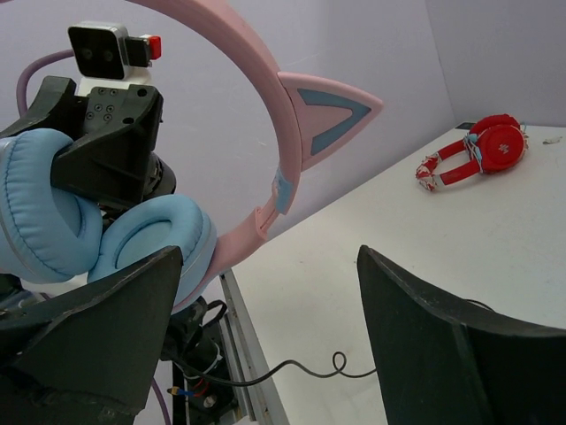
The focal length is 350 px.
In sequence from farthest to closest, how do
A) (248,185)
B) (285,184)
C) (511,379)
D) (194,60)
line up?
(248,185), (194,60), (285,184), (511,379)

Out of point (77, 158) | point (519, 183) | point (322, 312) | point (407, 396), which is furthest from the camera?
point (519, 183)

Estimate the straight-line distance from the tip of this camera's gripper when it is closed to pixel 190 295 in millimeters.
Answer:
91

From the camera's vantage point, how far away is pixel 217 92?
0.723 meters

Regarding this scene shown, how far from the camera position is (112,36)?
271 millimetres

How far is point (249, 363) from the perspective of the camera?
527mm

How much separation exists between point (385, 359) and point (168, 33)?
28.73 inches

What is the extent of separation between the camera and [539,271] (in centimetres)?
42.4

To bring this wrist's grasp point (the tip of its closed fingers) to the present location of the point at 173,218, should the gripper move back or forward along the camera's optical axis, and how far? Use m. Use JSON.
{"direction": "forward", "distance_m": 0.073}

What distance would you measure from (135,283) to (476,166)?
0.644 m

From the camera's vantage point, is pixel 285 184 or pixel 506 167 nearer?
pixel 285 184

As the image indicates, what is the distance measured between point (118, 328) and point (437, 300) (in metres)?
0.085

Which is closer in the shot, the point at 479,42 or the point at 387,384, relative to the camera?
the point at 387,384

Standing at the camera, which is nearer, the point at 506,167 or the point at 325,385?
the point at 325,385

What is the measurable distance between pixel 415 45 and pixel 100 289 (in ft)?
3.021

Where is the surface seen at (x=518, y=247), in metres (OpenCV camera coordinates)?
(0.322, 0.040, 0.469)

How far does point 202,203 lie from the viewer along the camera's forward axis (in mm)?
784

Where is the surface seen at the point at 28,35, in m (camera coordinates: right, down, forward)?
(-0.436, -0.311, 0.587)

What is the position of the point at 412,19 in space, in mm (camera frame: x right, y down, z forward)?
(301, -462, 798)

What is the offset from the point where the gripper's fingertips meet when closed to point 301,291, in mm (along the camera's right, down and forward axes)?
(37, 113, 457)

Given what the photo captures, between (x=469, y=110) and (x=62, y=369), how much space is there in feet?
3.217

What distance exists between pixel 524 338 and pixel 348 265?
0.568 m

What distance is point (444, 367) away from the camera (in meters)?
0.073

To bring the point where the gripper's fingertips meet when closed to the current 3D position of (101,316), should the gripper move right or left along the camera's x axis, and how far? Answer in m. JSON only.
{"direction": "left", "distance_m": 0.038}

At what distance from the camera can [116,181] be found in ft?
0.804

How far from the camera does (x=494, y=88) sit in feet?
2.474

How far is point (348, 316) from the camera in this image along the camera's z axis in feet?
1.665
